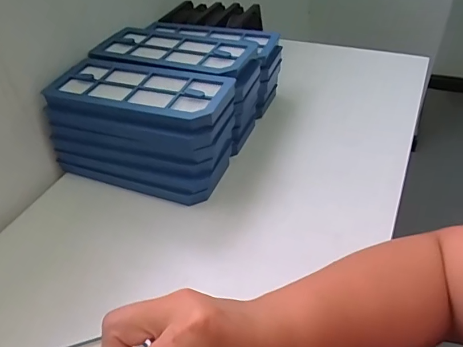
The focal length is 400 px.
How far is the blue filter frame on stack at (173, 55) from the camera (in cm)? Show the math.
Edges: (108, 38), (258, 58)
Real size ≈ 19.8 cm
Apparent size = √((258 − 108)² + (58 − 38)²) = 151 px
Distance from the camera = focal length × real size / apparent size = 400 × 19.8 / 151 = 52.5 cm
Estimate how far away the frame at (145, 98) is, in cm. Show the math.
Edges: (49, 84), (233, 110)
Real size ≈ 21.2 cm
Apparent size = √((233 − 49)² + (110 − 84)²) = 186 px
Distance from the camera = focal length × real size / apparent size = 400 × 21.2 / 186 = 45.6 cm
